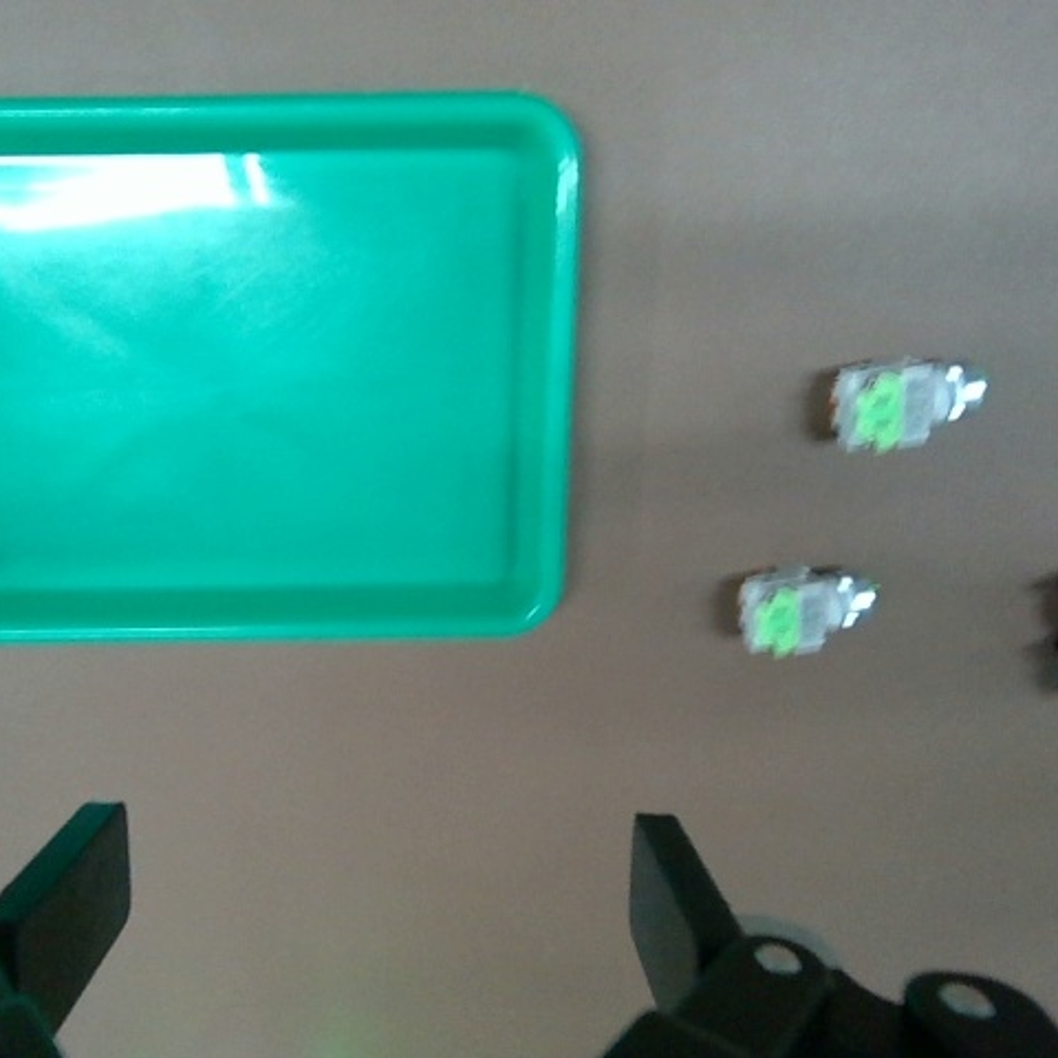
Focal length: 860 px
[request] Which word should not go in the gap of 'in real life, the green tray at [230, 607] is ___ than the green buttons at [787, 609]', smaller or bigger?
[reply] smaller
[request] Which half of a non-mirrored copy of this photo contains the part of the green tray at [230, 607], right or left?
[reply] left
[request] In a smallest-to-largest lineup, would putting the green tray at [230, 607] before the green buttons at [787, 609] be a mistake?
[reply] yes
